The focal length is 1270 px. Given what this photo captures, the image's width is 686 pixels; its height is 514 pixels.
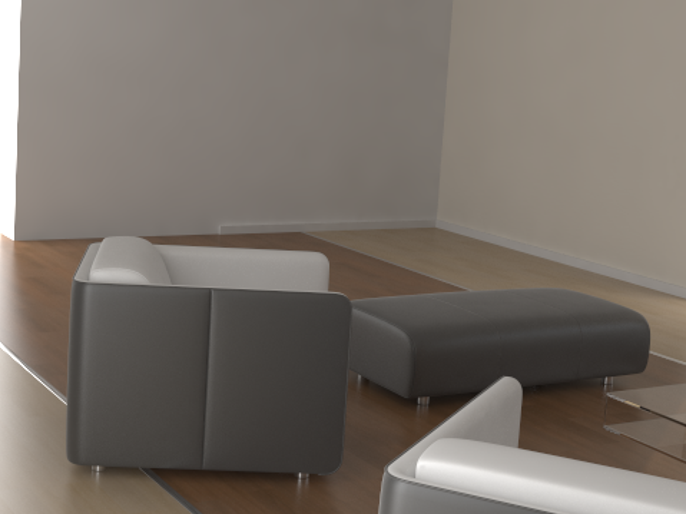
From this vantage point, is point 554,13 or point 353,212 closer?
point 554,13

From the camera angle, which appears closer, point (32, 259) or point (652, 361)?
point (652, 361)

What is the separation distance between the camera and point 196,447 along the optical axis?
416 centimetres

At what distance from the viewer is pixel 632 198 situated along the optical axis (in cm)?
822

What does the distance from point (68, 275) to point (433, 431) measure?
191 inches

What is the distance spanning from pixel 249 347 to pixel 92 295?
53cm

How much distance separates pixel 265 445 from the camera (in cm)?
419

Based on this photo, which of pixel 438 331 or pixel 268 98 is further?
pixel 268 98

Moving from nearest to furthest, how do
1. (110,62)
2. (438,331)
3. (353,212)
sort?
(438,331) → (110,62) → (353,212)

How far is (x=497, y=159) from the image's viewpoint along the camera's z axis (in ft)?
30.7

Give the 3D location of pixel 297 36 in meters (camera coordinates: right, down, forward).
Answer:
(-0.33, -1.59, 9.08)

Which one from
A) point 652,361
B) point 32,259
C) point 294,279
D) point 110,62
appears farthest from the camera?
point 110,62

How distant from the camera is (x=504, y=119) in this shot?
9.26 m

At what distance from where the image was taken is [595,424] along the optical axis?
5171 mm

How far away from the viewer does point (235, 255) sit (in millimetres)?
4776

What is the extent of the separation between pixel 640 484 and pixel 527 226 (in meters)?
6.76

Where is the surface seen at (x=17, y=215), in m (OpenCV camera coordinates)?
(-2.14, -0.27, 8.24)

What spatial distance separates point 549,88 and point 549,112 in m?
0.17

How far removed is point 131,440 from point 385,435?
1.10 meters

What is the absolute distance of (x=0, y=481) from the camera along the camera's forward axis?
4080 mm

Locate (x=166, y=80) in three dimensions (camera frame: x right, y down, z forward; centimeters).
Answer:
(-121, -121, 861)

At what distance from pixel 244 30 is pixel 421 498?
676cm

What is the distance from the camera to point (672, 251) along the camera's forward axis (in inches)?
313
